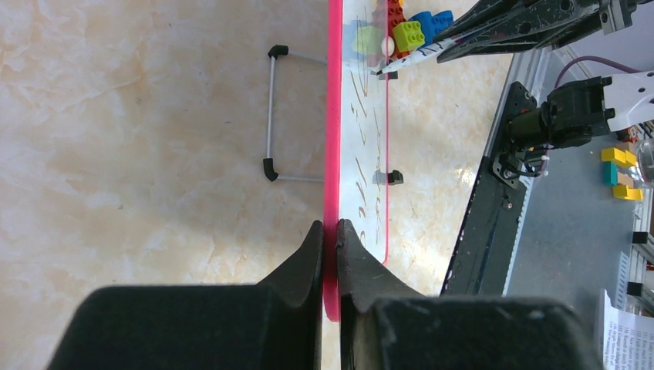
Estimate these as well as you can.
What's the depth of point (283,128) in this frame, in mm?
about 380 mm
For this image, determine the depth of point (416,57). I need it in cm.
about 29.4 cm
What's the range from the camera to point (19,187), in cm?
about 26.3 cm
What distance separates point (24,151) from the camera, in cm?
about 26.7 cm
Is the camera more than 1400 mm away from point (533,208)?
no
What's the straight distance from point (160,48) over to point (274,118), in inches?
about 5.1 in
